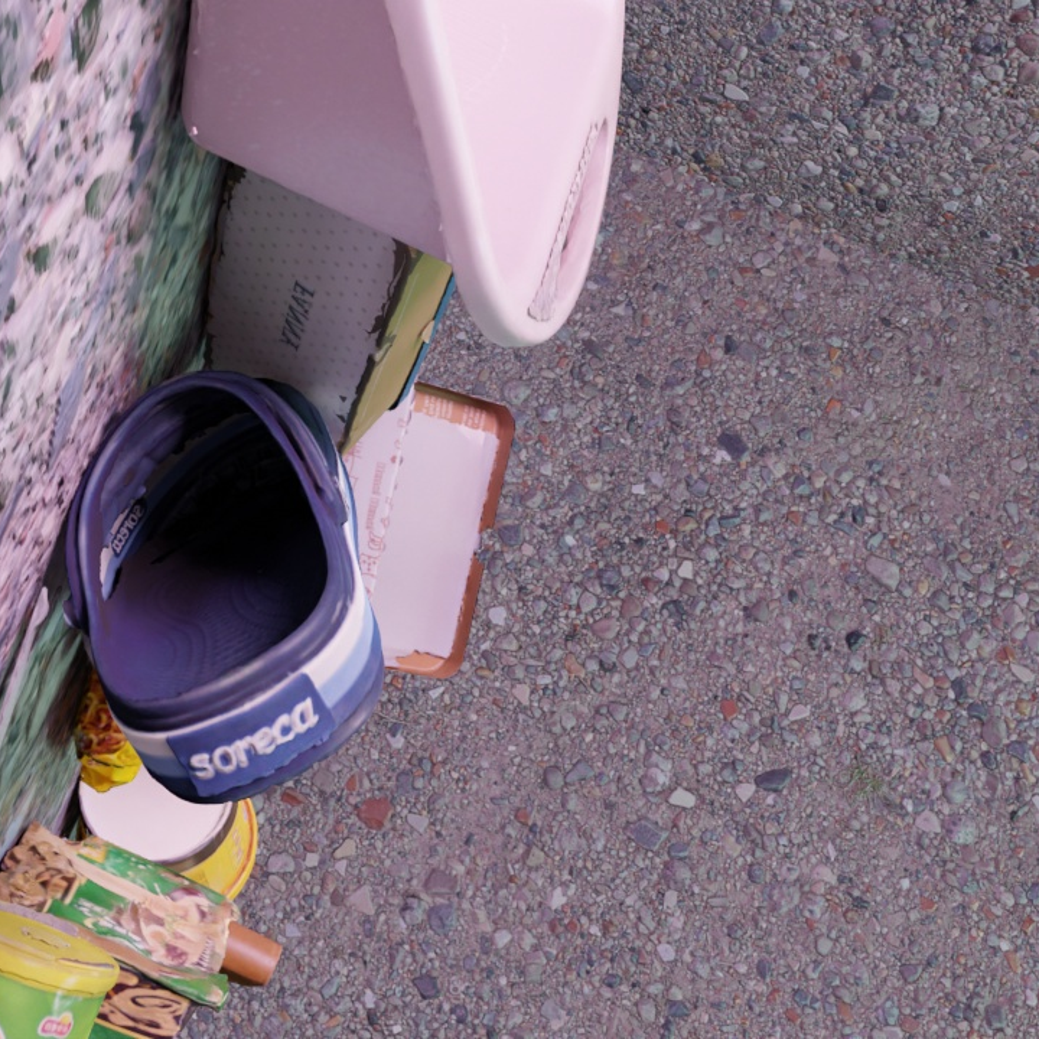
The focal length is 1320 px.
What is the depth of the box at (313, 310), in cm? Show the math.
Edge pixels: (216, 235), (432, 336)
True size ~ 9.8 cm
Size in the image = sqrt((432 - 216)**2 + (336 - 235)**2) = 238 px
Depth = focal length * true size / size in the image = 1320 * 9.8 / 238 = 54.4 cm
